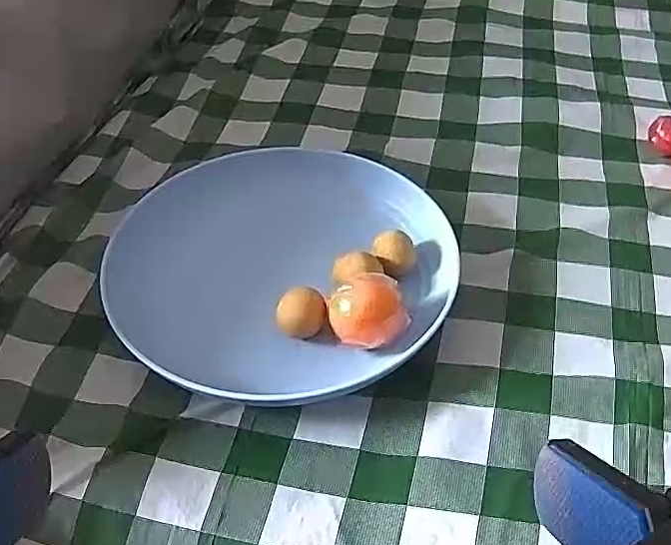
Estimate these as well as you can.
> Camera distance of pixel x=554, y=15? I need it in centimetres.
approx. 63.6 cm
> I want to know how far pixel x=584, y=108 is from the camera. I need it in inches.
approx. 20.9 in
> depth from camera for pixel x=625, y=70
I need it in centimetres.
approx. 57.4 cm
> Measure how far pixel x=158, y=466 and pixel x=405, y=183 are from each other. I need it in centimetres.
approx. 22.0 cm
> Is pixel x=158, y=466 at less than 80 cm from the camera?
yes
